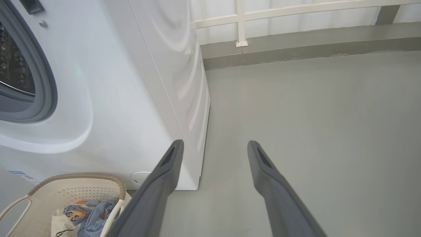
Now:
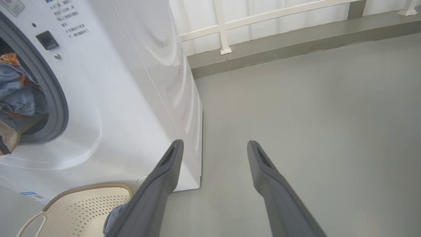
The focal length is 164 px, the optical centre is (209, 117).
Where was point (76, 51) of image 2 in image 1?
[63, 18]
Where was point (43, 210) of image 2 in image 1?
[29, 193]
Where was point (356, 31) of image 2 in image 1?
[384, 39]
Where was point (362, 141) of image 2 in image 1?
[382, 162]
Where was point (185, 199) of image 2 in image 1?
[181, 200]
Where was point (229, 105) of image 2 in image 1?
[238, 102]
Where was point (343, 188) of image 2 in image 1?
[356, 212]
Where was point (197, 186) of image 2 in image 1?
[195, 187]
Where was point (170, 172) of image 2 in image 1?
on the gripper
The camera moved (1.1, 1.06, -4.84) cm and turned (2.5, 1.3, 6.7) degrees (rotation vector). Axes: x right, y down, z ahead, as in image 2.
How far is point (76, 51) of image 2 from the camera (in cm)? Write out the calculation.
Same point in image 1: (63, 18)
Lens distortion: too large to triangulate
Depth by eye ≈ 20.9 cm
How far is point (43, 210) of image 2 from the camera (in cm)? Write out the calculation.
Same point in image 1: (29, 193)
Lens distortion: too large to triangulate
Depth by eye ≈ 38.9 cm
